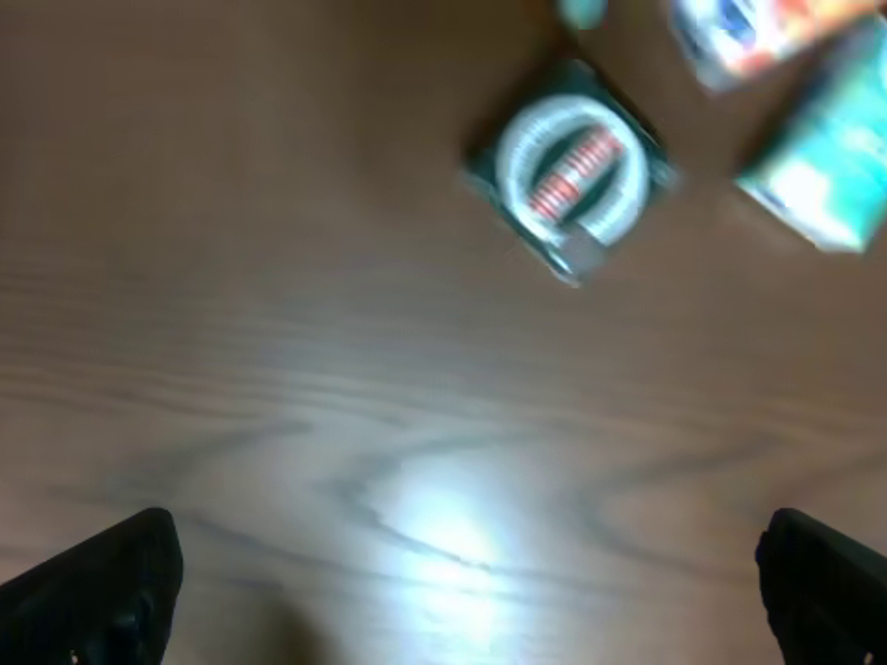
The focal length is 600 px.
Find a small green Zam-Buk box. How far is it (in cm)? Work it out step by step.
Location: (568, 169)
Edges: (512, 225), (631, 111)
Span in pixels = sqrt((631 - 512)^2 + (225 - 111)^2) = 165 px
True span: about 6.3 cm
Depth = focal length * true span / span in pixels = 600 * 6.3 / 165 = 22.9 cm
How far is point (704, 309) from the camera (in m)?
0.273
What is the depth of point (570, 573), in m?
0.295
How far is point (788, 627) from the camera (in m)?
0.087
